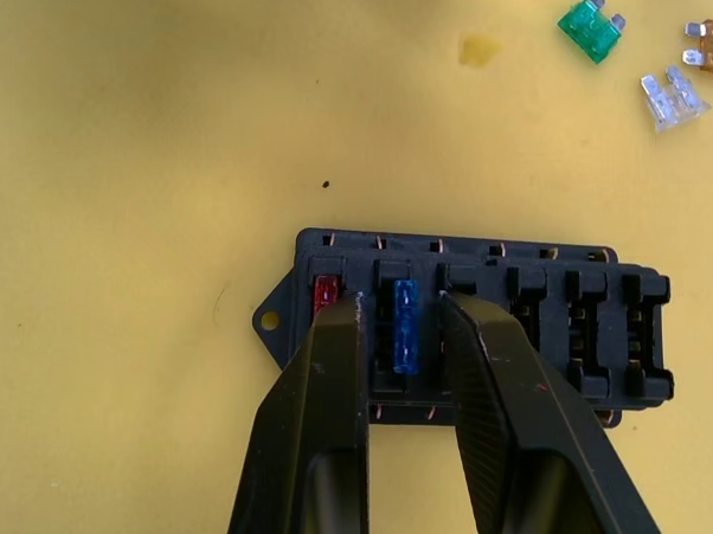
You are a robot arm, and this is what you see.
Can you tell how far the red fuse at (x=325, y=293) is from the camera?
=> Around 0.107 m
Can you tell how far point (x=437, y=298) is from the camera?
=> Around 0.110 m
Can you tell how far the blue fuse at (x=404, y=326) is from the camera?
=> Around 0.103 m
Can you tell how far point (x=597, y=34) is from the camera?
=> Around 0.146 m
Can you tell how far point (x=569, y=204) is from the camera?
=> Around 0.142 m
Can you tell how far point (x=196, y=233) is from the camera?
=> Around 0.126 m
